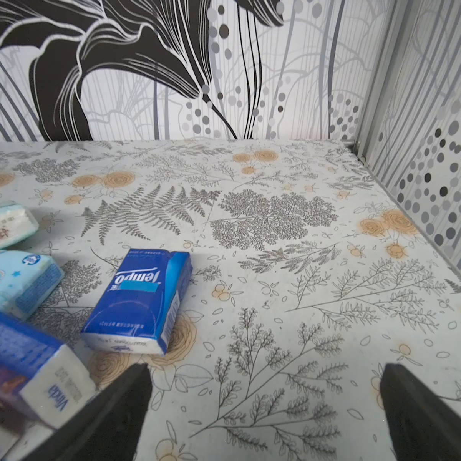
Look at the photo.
What lateral correction lines the TCP up with the blue packet at column 130, row 324? Measure in metres. Roughly is fine.
Answer: left by 0.09 meters
Along the direction of approach, how far does the blue packet at column 130, row 324 lie ahead of the tips? Measure in metres. Roughly is fine.
Answer: 0.06 meters
